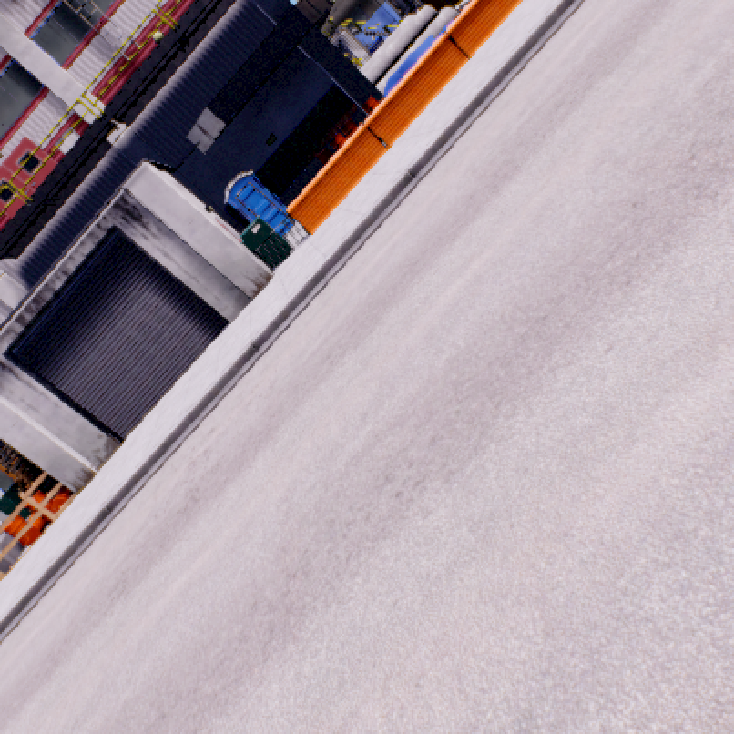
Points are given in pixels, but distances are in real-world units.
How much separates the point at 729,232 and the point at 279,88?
2174 centimetres

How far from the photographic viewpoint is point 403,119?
16022 millimetres

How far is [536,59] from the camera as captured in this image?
37.1 ft

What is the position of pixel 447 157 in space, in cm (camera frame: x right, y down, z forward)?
(156, -424, 1153)

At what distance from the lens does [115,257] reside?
15876mm

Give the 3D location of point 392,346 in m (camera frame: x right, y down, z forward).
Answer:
(0.27, -0.29, 7.32)

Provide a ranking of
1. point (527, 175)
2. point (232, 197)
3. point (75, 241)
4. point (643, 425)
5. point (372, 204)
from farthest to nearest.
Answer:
1. point (232, 197)
2. point (75, 241)
3. point (372, 204)
4. point (527, 175)
5. point (643, 425)

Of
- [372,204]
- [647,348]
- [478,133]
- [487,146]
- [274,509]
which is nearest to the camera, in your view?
[647,348]

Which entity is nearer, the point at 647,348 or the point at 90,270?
the point at 647,348

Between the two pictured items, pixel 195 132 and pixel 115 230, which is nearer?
pixel 115 230

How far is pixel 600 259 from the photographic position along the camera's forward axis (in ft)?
17.0

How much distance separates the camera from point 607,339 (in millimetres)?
4471

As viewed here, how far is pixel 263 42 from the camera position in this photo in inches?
803

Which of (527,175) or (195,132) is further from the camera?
(195,132)

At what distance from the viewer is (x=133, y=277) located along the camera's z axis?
1617 centimetres

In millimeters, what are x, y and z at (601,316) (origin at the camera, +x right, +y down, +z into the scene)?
(1737, -427, 4687)

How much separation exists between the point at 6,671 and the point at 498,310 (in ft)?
37.8

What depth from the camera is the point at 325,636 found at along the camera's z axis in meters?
4.69

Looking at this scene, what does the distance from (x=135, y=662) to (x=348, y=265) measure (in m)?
7.70

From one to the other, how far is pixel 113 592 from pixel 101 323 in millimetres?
9413

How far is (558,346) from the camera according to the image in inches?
191

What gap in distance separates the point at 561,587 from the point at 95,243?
1546cm

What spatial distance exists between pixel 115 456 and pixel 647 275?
15829 millimetres
